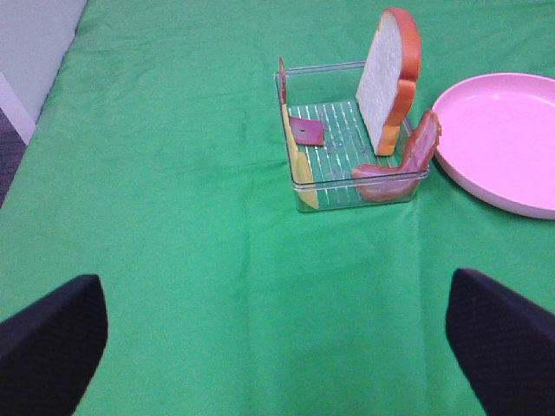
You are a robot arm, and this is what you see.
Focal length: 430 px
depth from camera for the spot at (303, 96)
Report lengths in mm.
It's roughly 550 mm from the lens.

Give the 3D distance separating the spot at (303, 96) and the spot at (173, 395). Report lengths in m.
Estimated: 0.37 m.

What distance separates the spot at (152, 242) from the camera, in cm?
Looks like 43 cm.

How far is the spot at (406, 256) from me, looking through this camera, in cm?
I'd estimate 41 cm.

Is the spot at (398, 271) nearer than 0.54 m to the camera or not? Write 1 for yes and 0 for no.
1

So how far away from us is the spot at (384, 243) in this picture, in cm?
Approximately 42 cm.

